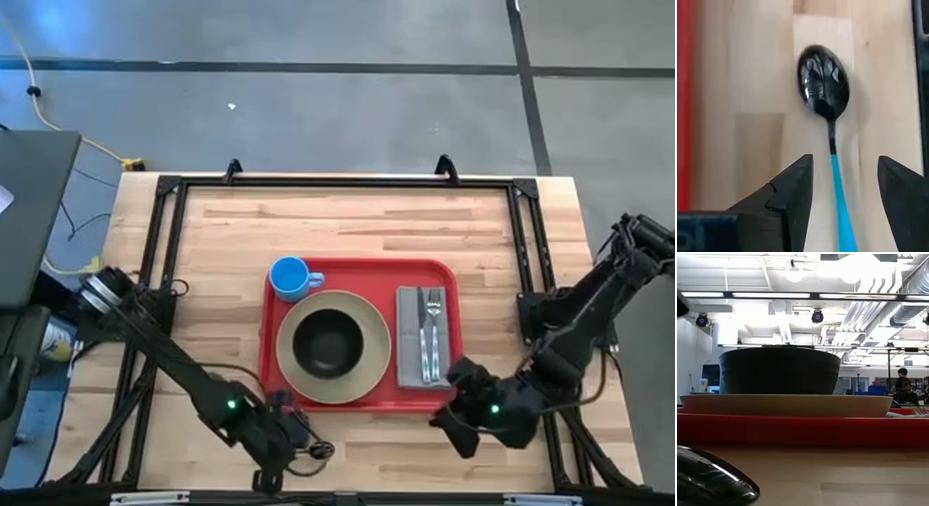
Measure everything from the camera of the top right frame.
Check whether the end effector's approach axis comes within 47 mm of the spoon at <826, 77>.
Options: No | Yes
Yes
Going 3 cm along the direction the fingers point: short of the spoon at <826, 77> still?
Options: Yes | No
Yes
